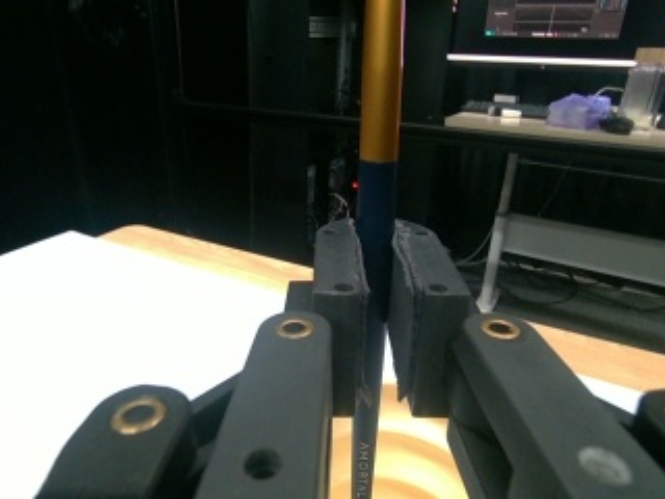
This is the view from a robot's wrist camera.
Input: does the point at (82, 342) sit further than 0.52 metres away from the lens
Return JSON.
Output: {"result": false}
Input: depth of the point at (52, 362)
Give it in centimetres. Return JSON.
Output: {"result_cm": 36.0}
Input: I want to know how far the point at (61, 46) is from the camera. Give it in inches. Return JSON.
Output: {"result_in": 46.7}
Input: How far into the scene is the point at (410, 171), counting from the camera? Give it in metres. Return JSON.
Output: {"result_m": 1.677}
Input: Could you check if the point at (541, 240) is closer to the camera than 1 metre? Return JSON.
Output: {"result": false}
